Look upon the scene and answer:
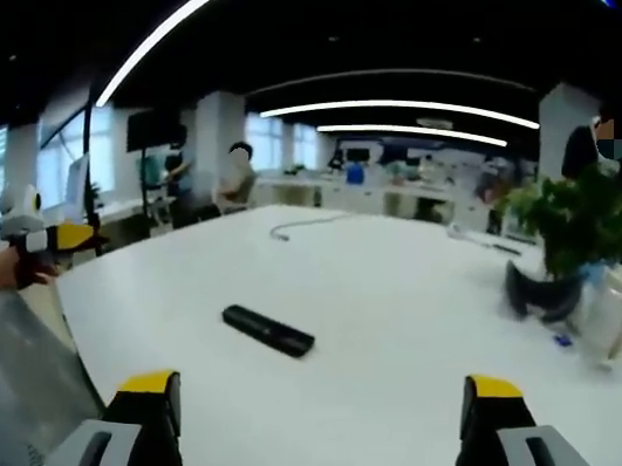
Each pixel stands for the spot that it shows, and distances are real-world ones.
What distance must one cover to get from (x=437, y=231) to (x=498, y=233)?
6.048ft

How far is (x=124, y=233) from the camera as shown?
171.7 centimetres

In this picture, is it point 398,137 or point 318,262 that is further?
point 398,137

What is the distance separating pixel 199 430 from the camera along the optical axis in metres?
0.157

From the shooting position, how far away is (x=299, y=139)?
5.423m

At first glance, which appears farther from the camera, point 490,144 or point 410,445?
point 490,144

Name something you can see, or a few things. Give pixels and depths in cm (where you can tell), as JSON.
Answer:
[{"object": "remote control", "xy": [267, 330], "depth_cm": 29.9}, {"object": "potted plant", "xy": [560, 237]}, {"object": "clear container", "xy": [601, 319]}, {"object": "table", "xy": [411, 342], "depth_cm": 29.0}]

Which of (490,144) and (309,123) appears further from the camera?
(309,123)

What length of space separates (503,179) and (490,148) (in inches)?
90.43

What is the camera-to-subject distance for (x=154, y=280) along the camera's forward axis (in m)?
0.457

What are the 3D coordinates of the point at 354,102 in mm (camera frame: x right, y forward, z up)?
(818, 4311, 2574)

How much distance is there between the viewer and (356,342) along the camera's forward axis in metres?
0.297

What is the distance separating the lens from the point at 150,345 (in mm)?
262

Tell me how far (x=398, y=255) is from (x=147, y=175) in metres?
1.852

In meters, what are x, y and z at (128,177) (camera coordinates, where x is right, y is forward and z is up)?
(-2.631, 2.802, 0.870)

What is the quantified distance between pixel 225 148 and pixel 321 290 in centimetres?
377.2

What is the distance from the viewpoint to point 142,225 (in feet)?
5.982

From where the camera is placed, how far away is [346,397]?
0.209 metres
